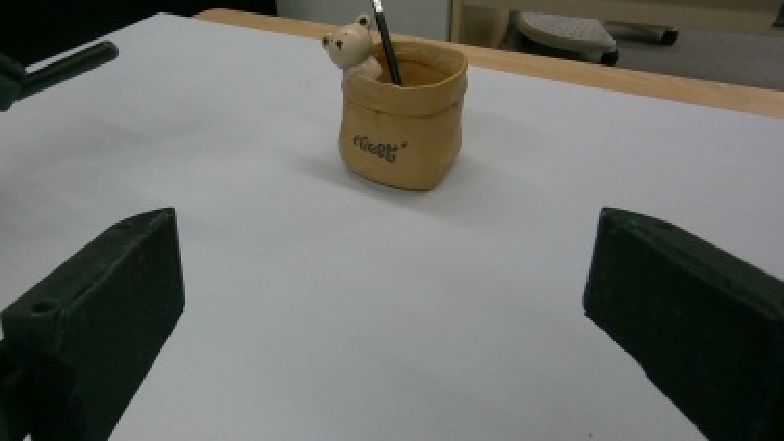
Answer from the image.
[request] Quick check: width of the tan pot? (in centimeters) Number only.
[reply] 7.4
